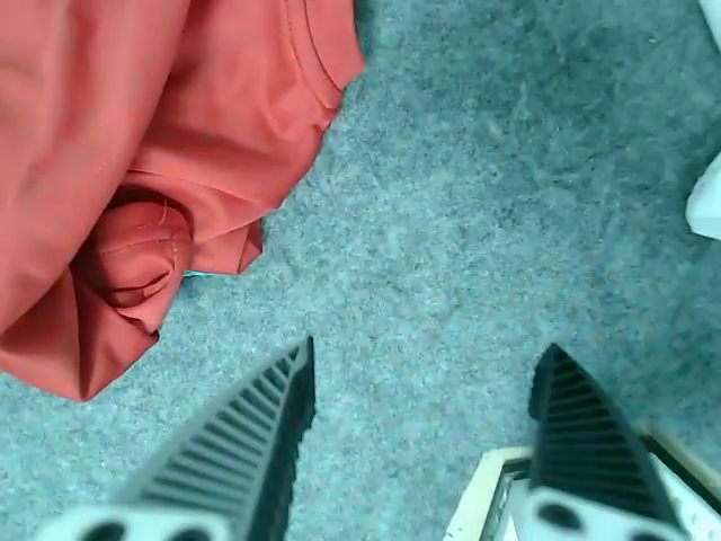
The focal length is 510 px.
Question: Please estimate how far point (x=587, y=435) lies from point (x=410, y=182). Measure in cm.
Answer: ~12.7 cm

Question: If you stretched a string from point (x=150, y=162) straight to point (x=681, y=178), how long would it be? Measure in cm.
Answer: Roughly 19.0 cm.

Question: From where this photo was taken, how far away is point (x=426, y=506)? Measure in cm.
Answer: Roughly 24.7 cm from the viewpoint.

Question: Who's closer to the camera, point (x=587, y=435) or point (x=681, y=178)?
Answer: Looks like point (x=587, y=435).

